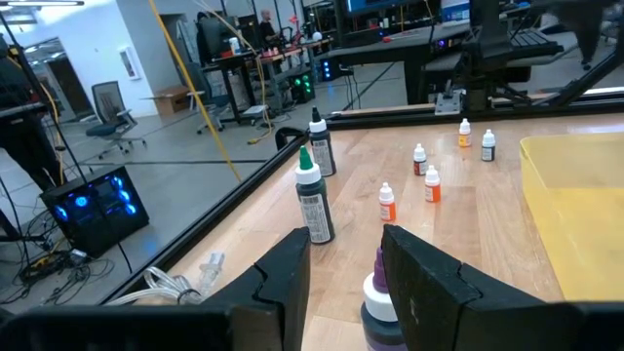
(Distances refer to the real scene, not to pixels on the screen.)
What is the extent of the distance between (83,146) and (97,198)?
9.935 feet

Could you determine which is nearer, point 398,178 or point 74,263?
point 398,178

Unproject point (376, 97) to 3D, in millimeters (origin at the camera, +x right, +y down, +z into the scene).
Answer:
(667, -875, 3380)

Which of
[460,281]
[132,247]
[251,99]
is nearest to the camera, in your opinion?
[460,281]

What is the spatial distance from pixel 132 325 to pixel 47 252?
9.648ft

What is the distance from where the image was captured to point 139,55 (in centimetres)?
490.9

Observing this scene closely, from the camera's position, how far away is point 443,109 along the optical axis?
2.311ft

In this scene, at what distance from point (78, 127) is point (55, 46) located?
49.45 inches

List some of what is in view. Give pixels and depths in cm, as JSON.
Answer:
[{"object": "purple-capped bottle", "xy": [377, 297], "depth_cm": 21.1}]

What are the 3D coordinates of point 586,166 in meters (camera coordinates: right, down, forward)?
(0.326, -0.015, 0.374)

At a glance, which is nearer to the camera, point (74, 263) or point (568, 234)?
point (568, 234)

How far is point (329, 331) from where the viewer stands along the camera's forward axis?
273 mm

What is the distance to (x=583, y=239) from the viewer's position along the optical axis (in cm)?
31.3

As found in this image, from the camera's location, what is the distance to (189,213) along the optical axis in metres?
2.342

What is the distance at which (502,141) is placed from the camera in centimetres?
54.8

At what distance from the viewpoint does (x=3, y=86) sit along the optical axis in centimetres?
202.7

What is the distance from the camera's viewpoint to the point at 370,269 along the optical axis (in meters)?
0.334

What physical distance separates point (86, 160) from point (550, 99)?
4.822 m
